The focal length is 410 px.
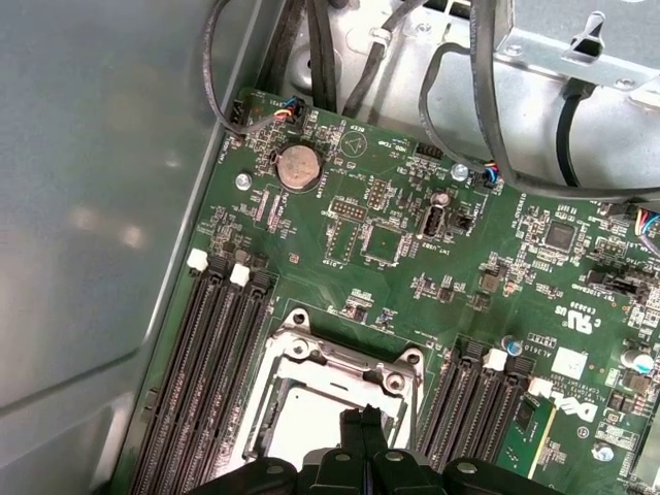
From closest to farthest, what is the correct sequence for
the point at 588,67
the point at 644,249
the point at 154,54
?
the point at 588,67 < the point at 154,54 < the point at 644,249

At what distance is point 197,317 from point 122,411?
2.35 inches

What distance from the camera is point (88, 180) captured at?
0.121 meters

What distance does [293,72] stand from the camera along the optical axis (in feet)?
0.687

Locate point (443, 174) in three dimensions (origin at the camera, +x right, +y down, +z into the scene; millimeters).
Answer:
(53, -36, 187)

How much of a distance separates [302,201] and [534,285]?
0.369 feet

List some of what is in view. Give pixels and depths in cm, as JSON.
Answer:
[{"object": "cpu", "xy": [304, 427], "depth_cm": 18.4}, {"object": "green motherboard", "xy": [382, 238], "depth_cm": 18.9}]

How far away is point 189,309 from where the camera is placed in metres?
0.194

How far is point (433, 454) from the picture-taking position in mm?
185

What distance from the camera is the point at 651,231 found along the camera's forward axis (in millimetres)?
180

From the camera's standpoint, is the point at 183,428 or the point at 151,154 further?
the point at 183,428

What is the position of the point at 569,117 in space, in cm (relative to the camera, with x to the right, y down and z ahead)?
(11.1, -6.3, 18.5)

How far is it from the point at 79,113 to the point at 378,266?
12.9cm

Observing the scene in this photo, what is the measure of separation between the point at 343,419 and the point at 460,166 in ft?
0.393

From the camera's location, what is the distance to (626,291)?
0.559ft

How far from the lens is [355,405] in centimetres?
18.3

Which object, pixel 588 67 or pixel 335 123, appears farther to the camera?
pixel 335 123

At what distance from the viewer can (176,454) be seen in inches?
7.78
